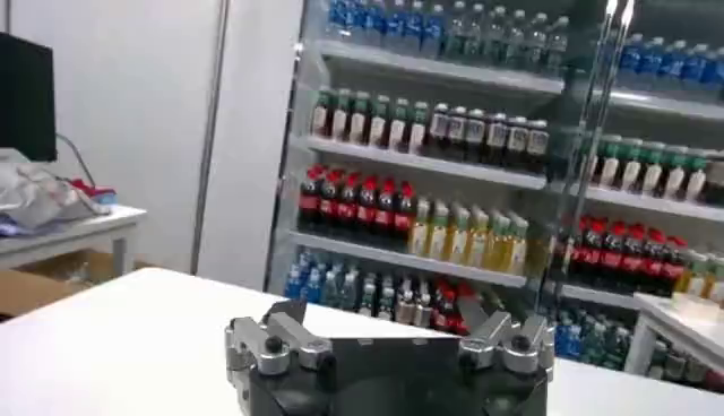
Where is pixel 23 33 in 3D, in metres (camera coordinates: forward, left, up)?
(2.043, 1.863, 0.984)

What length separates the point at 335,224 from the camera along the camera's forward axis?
140.8 centimetres

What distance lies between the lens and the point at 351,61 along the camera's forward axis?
1417mm

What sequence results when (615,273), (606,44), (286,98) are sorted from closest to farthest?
(606,44), (615,273), (286,98)

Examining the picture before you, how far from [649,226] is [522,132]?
2.439ft

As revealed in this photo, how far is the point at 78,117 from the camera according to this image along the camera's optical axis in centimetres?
205.7

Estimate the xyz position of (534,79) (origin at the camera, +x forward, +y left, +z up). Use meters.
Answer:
(1.329, -0.614, 0.477)

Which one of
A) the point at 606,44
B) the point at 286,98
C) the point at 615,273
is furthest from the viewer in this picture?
the point at 286,98

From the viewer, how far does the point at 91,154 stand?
2071 millimetres

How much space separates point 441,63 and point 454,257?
2.266ft

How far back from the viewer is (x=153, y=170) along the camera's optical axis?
2044 mm

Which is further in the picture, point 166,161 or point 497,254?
point 166,161

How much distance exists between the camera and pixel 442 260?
136.9 cm

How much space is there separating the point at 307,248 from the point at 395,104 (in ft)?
2.39

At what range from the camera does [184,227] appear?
2056 mm

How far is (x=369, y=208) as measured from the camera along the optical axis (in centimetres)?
137.2

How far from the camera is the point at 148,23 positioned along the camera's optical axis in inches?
77.35

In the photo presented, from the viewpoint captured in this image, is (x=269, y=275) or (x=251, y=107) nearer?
(x=269, y=275)

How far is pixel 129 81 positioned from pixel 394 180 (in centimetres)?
156.2

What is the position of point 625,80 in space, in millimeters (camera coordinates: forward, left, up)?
(1336, -945, 477)

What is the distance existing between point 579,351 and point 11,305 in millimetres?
2143

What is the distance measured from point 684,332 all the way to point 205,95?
2.16m

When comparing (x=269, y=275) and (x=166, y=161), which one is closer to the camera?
(x=269, y=275)
